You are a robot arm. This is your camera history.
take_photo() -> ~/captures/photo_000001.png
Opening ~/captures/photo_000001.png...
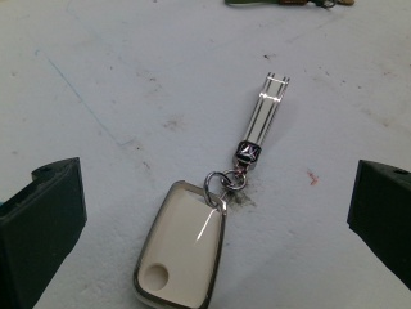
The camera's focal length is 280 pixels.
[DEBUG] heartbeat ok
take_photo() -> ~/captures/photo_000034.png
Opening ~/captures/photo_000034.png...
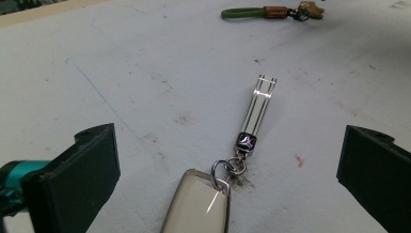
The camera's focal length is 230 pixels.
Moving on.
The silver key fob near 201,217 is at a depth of 144 mm.
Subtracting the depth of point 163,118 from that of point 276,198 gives -43 mm.
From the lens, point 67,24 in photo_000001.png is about 281 mm away.
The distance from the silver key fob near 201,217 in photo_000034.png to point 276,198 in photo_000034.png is 61 mm.
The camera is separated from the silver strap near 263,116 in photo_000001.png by 209 mm.
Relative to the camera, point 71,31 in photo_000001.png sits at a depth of 274 mm.
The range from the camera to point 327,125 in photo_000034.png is 220 mm.
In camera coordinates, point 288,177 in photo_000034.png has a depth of 181 mm.
